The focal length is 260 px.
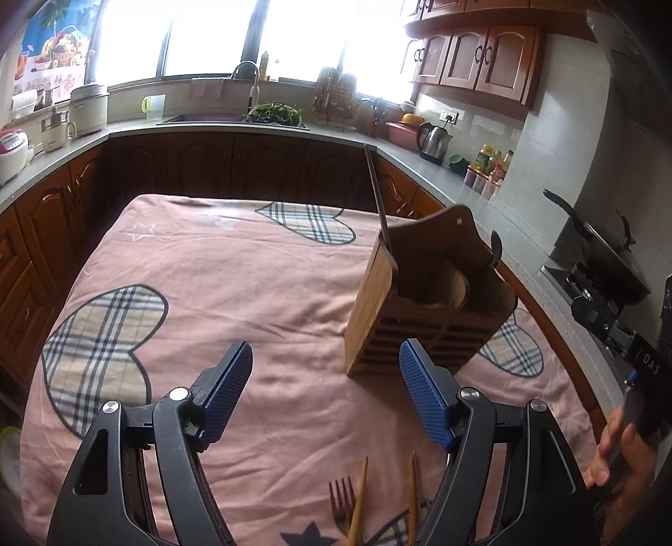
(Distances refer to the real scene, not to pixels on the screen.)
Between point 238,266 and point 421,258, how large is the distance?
244 mm

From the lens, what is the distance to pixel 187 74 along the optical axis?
4.065ft

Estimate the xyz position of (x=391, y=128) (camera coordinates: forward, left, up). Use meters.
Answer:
(1.504, -0.460, 0.992)

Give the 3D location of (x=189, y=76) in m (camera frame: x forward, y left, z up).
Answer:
(1.250, 0.956, 1.418)

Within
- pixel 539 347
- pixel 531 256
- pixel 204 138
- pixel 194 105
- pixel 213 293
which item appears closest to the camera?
pixel 213 293

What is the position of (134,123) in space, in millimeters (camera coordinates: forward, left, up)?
(1011, 1100, 885)

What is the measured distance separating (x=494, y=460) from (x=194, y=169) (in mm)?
1443

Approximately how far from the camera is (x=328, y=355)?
0.905ft

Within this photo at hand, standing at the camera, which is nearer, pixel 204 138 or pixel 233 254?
pixel 233 254

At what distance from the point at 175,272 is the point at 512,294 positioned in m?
0.407

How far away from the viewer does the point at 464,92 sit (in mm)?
934

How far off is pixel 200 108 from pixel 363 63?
1225mm

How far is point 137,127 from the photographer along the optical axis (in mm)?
924

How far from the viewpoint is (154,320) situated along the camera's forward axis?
0.249 metres

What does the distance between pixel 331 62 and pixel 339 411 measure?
206.3 centimetres

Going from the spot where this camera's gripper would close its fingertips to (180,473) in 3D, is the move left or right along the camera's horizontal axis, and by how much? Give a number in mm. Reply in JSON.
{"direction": "left", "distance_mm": 34}

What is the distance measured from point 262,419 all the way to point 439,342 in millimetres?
182

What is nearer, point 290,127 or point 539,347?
point 539,347

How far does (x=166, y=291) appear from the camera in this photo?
0.286 metres

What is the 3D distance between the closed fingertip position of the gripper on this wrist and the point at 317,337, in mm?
166

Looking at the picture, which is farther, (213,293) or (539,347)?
(539,347)

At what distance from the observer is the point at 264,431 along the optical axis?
0.194 metres

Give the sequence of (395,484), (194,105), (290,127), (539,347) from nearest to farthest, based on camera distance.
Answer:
(395,484), (539,347), (290,127), (194,105)

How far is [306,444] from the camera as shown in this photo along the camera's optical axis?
193mm

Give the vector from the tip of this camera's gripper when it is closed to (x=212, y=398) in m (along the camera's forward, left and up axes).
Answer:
(-0.056, 0.037, -0.007)

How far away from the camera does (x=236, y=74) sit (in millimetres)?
1224

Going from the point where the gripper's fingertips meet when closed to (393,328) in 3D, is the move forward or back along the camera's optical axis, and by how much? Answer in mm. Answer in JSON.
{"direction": "forward", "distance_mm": 83}
